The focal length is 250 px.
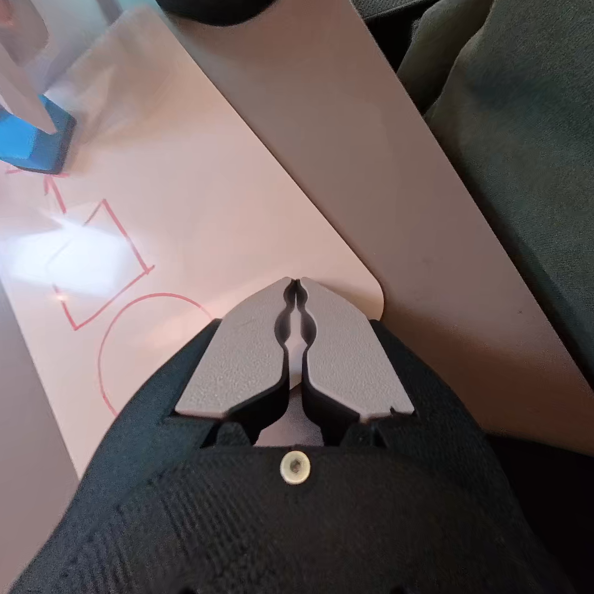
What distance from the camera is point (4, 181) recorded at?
0.714 feet

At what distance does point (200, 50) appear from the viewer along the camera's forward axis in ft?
0.611

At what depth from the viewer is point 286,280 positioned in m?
0.121

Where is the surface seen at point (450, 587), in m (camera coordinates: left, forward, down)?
(-0.023, 0.037, 0.043)

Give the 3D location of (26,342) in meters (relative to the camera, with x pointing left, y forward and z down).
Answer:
(0.209, 0.192, 0.035)

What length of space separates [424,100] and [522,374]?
19.5 cm

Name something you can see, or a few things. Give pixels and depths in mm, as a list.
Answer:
- square (106, 263): 183 mm
- eraser (29, 144): 183 mm

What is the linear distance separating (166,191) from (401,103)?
6.44 inches

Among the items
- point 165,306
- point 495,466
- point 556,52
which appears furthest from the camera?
point 165,306

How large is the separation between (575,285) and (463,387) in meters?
0.067

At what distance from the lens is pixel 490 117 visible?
0.128 meters

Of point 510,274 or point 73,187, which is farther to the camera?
point 73,187

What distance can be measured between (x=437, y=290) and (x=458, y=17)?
202mm

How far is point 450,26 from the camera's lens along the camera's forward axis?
18.0 cm

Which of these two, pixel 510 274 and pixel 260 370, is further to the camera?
pixel 510 274

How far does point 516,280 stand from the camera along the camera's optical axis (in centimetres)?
12.5

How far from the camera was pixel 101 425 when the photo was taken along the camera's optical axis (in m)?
0.169

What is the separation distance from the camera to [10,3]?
0.150 m
